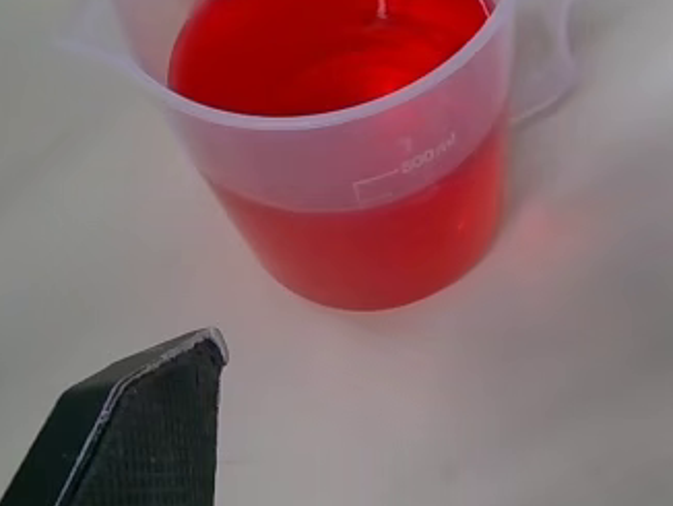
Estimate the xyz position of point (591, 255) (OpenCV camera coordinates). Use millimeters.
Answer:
(75, 1, 236)

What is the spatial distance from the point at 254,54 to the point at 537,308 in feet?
0.345

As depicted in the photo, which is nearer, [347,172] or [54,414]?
[54,414]

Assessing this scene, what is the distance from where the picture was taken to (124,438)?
0.076m

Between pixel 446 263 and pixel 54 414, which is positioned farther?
pixel 446 263

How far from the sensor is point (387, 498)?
0.705 feet

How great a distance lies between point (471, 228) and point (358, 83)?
4.9cm

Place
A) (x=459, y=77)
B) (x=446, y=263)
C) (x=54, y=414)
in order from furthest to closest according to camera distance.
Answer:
(x=446, y=263) > (x=459, y=77) > (x=54, y=414)

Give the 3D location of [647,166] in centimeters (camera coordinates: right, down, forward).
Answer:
(9.6, -2.7, 24.5)

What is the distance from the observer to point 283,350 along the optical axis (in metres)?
0.238

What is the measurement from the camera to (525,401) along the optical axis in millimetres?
221

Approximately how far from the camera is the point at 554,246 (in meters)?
0.240

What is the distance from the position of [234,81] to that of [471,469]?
0.120m

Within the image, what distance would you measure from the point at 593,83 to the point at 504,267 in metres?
0.072

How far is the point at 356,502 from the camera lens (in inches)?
8.48

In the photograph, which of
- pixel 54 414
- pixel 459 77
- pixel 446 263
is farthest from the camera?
pixel 446 263

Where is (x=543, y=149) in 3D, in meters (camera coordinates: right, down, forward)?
(0.066, -0.033, 0.255)

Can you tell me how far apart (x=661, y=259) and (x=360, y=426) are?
0.100 m

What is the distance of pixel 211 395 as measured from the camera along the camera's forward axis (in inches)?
3.91

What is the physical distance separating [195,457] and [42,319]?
0.586ft

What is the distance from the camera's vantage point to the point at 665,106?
25.3cm

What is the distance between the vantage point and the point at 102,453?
0.072 m
